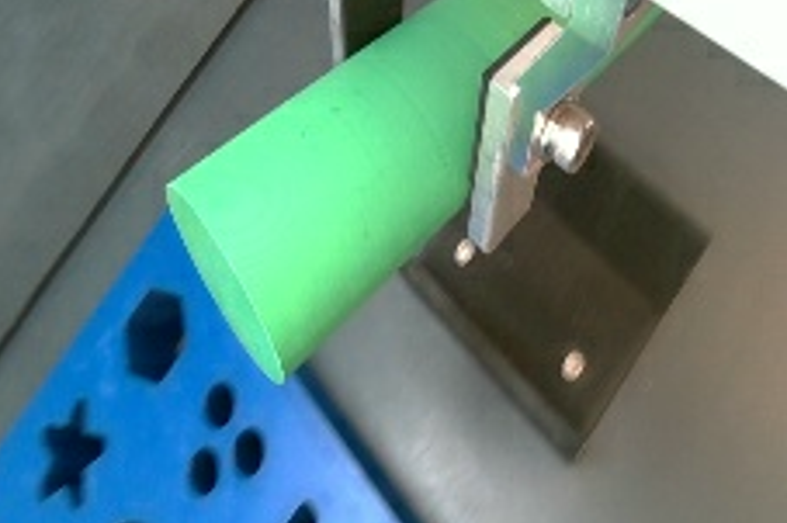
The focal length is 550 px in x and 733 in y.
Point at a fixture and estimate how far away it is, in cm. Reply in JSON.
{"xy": [584, 299], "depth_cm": 29.4}
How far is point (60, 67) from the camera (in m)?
0.372
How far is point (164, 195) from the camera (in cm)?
39.2
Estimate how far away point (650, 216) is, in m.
0.271
